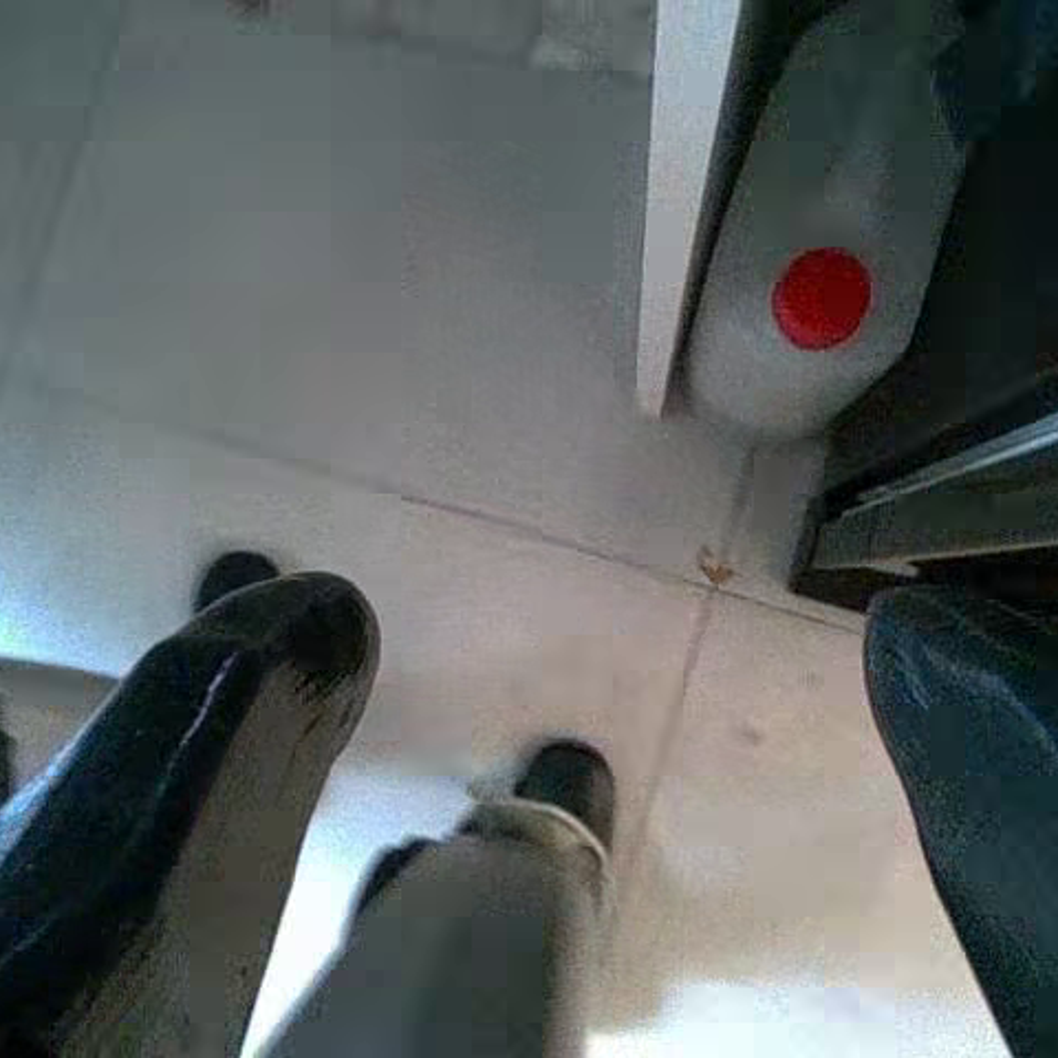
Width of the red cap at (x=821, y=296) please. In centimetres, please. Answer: 4.8 centimetres.
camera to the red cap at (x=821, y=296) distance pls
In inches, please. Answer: 18.7 inches.
